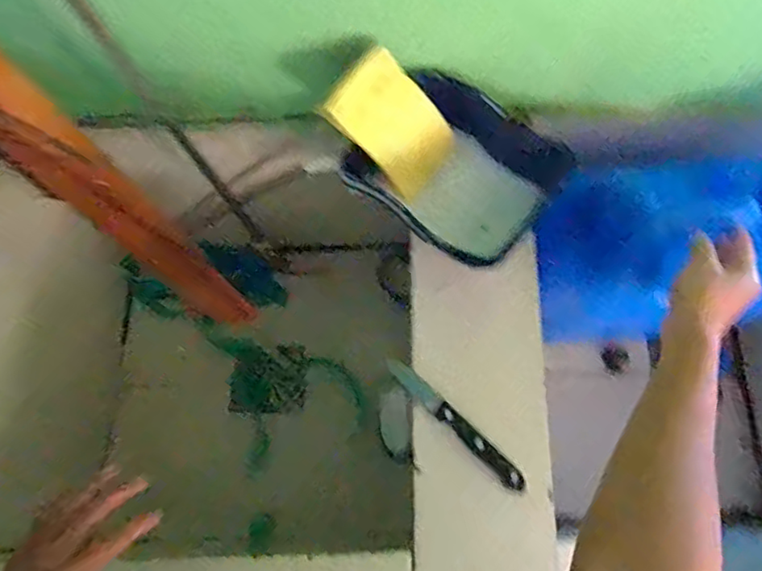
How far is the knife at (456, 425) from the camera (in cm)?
60.4
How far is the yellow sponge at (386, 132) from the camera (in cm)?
62.8
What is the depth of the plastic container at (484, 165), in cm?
64.0
